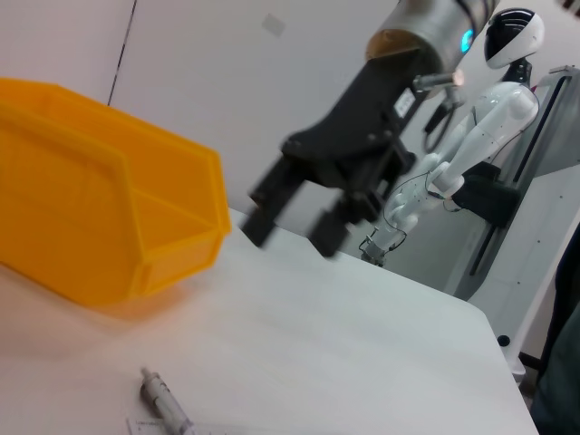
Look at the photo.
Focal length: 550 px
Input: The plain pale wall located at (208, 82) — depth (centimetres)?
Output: around 79.1 centimetres
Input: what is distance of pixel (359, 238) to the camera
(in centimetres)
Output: around 211.6 centimetres
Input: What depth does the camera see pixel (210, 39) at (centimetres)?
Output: around 77.9 centimetres
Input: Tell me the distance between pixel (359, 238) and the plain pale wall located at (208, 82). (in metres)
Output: around 1.409 metres
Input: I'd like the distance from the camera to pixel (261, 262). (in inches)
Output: around 24.3 inches
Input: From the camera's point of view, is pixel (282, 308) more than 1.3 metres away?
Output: no
